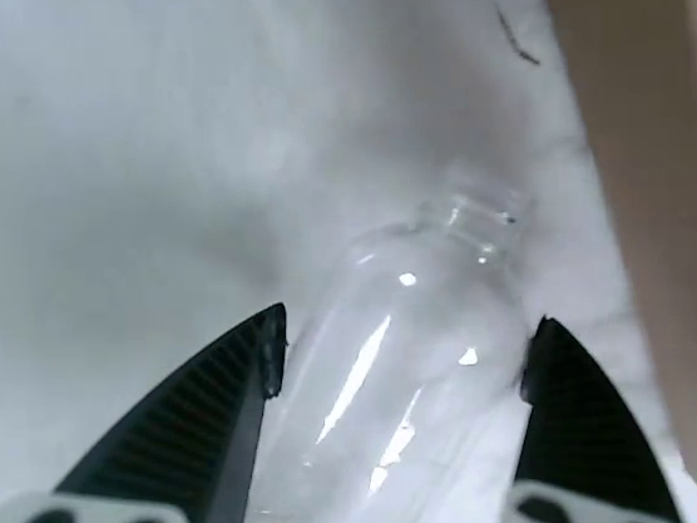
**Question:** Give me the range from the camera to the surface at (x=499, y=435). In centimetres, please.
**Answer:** 15.5 cm

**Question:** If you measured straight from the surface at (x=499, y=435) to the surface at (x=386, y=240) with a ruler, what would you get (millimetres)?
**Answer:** 63 mm

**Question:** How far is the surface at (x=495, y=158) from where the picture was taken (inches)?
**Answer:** 5.3 in

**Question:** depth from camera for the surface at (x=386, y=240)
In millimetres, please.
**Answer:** 140 mm

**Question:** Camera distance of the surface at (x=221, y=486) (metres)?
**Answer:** 0.089 m

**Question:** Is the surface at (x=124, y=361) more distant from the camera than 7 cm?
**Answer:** yes

